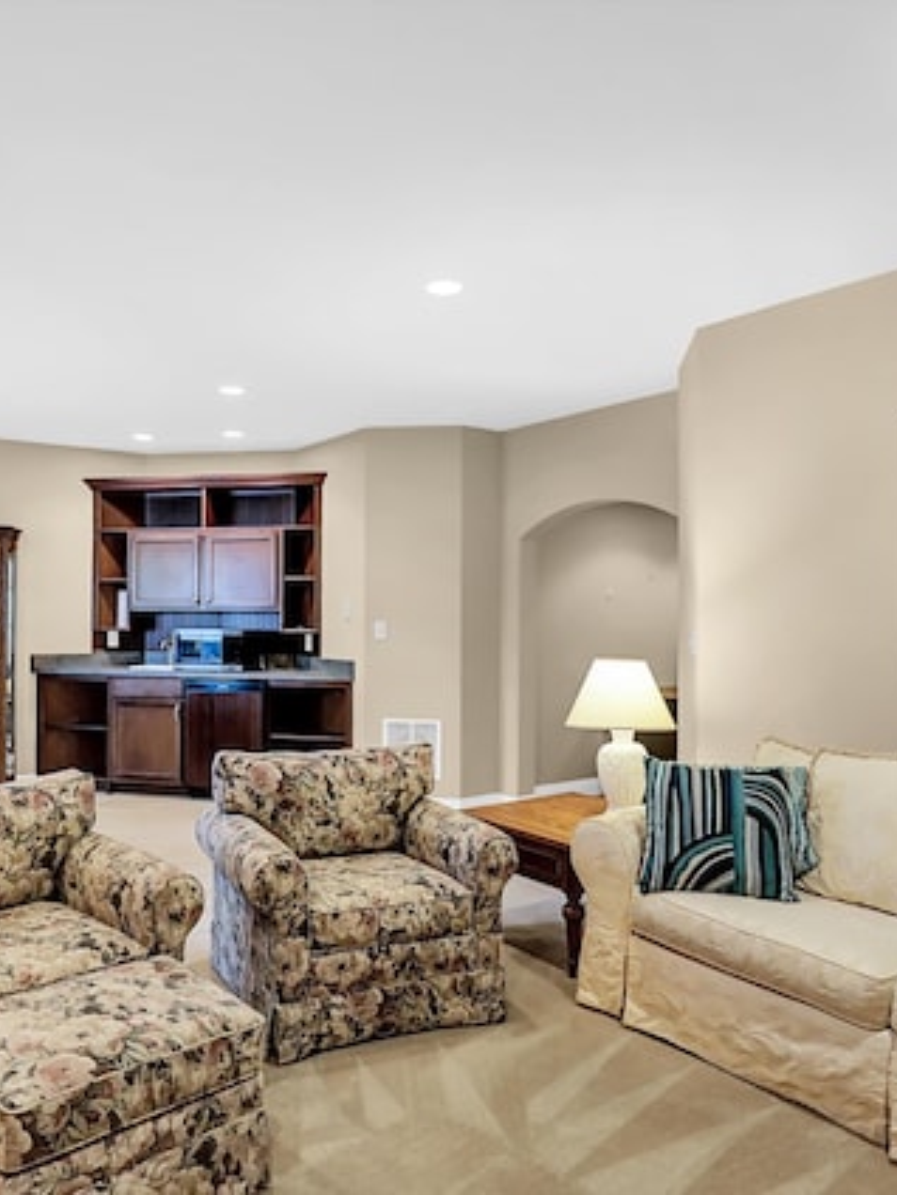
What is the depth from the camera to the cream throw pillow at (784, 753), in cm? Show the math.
Opposite edges: (754, 751), (814, 755)
Actual span across the view ≈ 21.2 cm
Apparent span = √((814 - 754)² + (755 - 751)²) = 60 px
Focal length ≈ 940 px
Distance from the camera = focal length × actual span / apparent span = 940 × 21.2 / 60 = 332.1 cm
